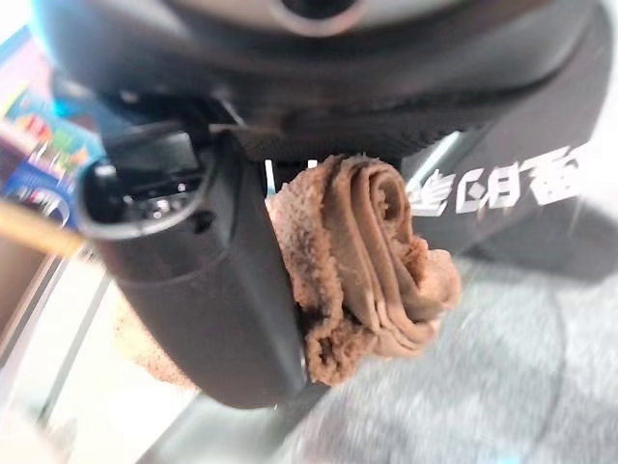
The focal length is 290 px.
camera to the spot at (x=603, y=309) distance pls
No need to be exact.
Roughly 122 millimeters from the viewpoint.

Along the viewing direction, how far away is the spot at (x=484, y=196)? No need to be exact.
I'd estimate 151 millimeters.

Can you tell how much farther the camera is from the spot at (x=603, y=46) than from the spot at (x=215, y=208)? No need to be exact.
The spot at (x=603, y=46) is 102 millimeters farther back.

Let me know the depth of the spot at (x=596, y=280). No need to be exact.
127 millimeters.

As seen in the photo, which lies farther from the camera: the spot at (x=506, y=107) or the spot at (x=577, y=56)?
the spot at (x=577, y=56)

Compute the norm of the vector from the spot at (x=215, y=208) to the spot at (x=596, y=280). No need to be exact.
Roughly 164 millimeters in a straight line.

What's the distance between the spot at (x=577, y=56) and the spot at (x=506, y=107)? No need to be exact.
Around 163 millimeters.

